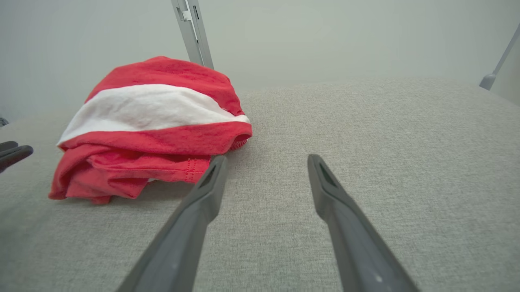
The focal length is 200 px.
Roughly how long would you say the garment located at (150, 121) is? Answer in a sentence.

In real life, the garment located at (150, 121) is about 17.8 centimeters long.

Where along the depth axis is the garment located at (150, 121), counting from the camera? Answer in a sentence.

The garment located at (150, 121) is at a depth of 16.4 centimeters.

